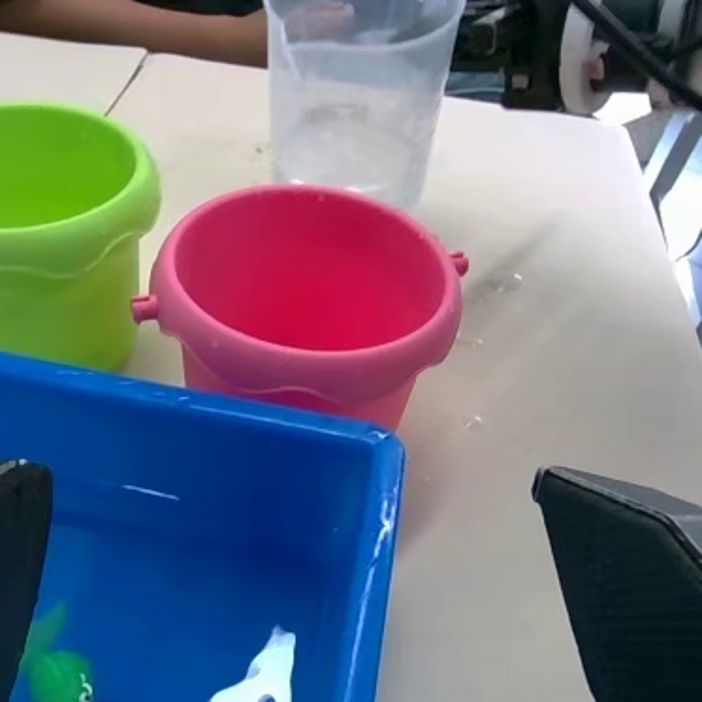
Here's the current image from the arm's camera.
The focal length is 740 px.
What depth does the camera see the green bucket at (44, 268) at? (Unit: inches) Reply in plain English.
I'd estimate 10.6 inches.
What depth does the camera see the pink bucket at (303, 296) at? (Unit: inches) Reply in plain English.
I'd estimate 12.4 inches.
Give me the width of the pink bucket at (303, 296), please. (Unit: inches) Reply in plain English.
About 4.1 inches.
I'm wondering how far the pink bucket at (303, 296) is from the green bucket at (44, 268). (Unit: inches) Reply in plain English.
Somewhere around 4.2 inches.
